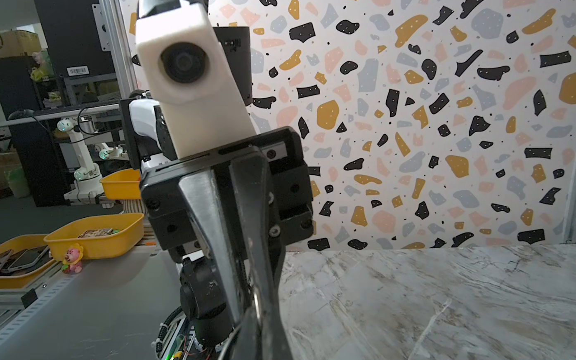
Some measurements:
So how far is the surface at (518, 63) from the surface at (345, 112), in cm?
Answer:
36.4 centimetres
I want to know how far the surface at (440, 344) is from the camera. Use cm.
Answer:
46.1 centimetres
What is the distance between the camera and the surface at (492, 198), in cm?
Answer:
71.5 centimetres
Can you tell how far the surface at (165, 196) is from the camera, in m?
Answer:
0.151 metres
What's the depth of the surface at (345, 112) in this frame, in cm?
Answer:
67.9 centimetres
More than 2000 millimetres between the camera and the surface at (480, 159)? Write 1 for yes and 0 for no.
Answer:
0
